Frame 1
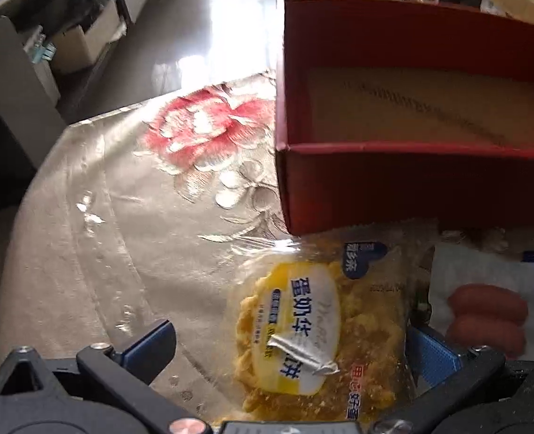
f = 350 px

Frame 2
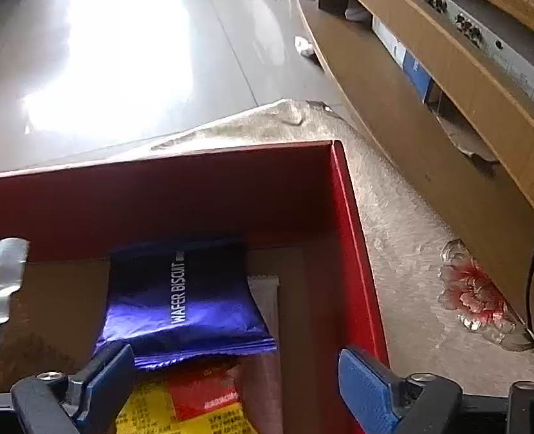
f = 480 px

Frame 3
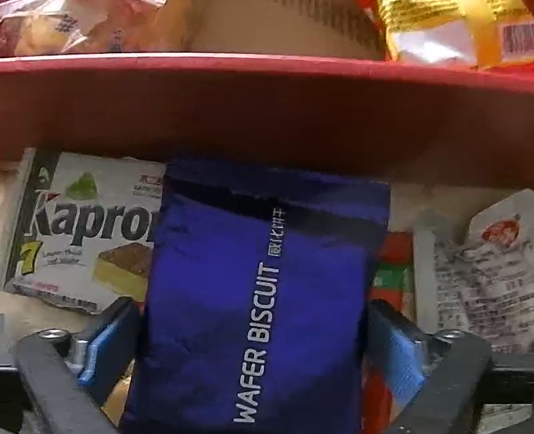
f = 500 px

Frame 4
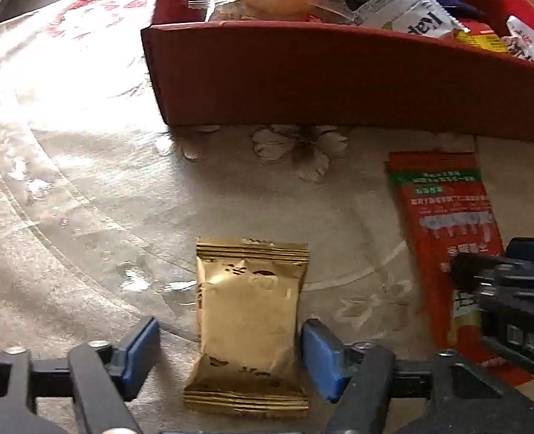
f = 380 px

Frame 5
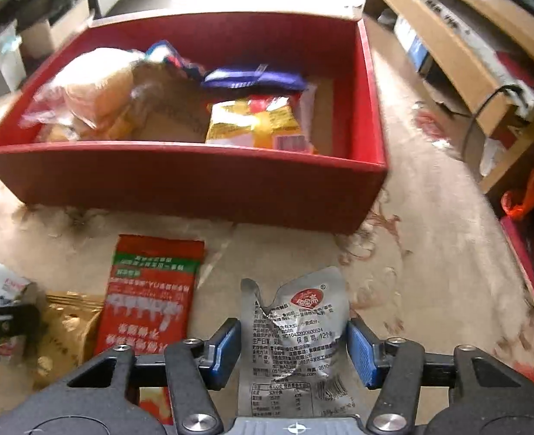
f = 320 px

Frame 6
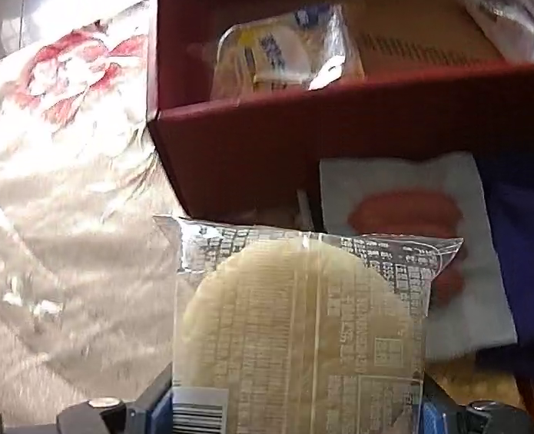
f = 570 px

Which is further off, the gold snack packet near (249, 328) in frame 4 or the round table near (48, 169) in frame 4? The round table, I'd say.
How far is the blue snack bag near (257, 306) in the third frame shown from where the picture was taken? 13.1 cm or so.
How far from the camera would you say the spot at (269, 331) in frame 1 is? It's about 13.0 cm away.
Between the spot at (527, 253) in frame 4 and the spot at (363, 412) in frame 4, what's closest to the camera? It's the spot at (363, 412) in frame 4.
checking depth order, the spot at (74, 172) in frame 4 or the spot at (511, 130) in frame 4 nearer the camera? The spot at (74, 172) in frame 4 is nearer the lens.
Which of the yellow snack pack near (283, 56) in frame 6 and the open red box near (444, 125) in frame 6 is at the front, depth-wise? I'd say the open red box.
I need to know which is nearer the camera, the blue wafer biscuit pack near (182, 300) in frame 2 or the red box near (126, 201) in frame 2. The blue wafer biscuit pack is nearer the lens.
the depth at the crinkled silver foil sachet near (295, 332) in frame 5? Its depth is about 12.5 cm.
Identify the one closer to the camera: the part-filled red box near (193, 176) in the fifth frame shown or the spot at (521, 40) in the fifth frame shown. Should be the part-filled red box near (193, 176) in the fifth frame shown.
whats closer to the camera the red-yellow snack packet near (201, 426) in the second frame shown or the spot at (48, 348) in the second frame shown Should be the red-yellow snack packet near (201, 426) in the second frame shown.
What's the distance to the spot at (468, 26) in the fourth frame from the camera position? 21.3 cm from the camera.
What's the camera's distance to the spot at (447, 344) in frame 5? Approximately 16.5 cm.
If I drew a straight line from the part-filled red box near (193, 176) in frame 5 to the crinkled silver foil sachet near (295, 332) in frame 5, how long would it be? Around 9.5 cm.
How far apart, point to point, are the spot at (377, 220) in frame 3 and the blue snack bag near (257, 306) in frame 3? Around 4.5 cm.
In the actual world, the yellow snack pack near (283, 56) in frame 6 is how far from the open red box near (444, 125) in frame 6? Roughly 8.7 cm in a straight line.
